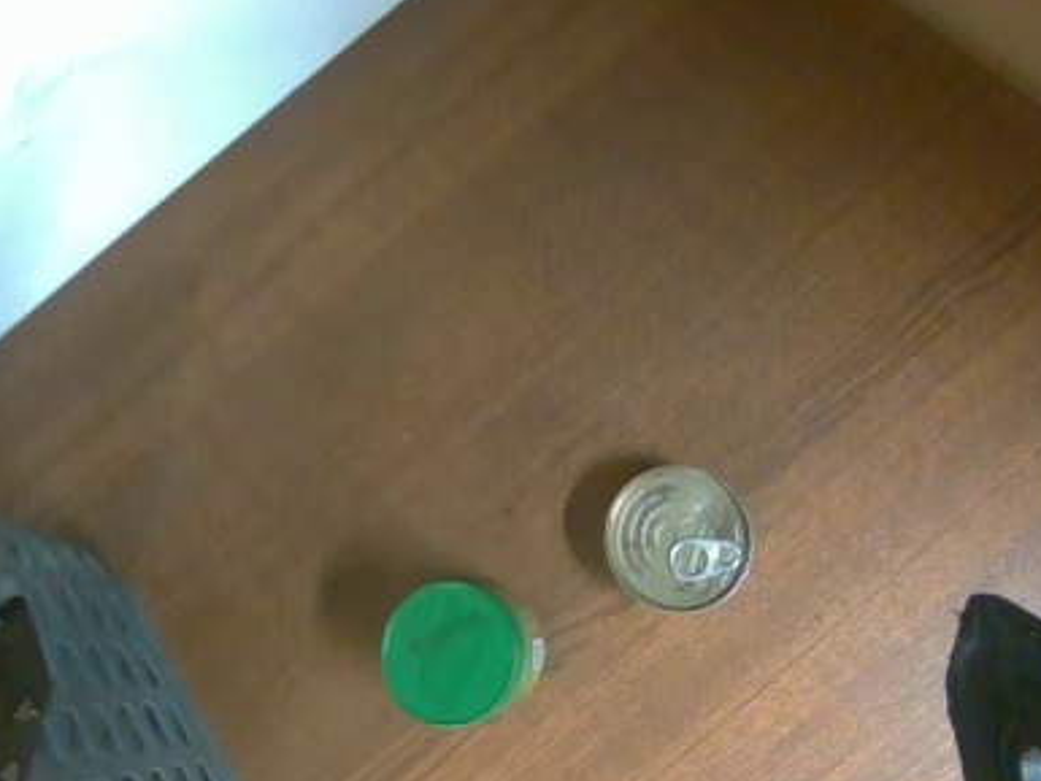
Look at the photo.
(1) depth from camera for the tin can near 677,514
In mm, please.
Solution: It's roughly 461 millimeters from the lens.
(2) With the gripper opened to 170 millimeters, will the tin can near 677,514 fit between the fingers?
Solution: yes
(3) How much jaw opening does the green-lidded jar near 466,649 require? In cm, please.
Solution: I'd put it at 7.0 centimeters.
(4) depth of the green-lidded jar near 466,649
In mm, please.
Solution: The depth is 412 millimeters.
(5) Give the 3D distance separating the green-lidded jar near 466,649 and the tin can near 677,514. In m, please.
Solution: Just about 0.130 meters.
